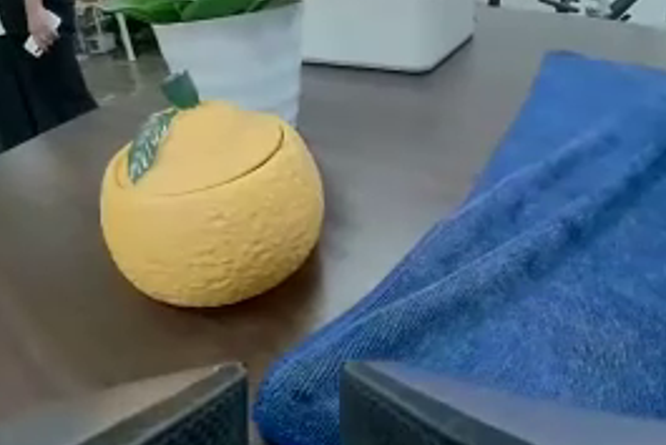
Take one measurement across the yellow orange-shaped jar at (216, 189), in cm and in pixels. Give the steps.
True span: about 7.9 cm
Endpoints: (178, 305), (243, 110)
Apparent span = sqrt((243 - 178)^2 + (305 - 110)^2) = 206 px
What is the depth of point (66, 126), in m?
0.379
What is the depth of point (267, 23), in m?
0.215
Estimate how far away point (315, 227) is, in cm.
15.6
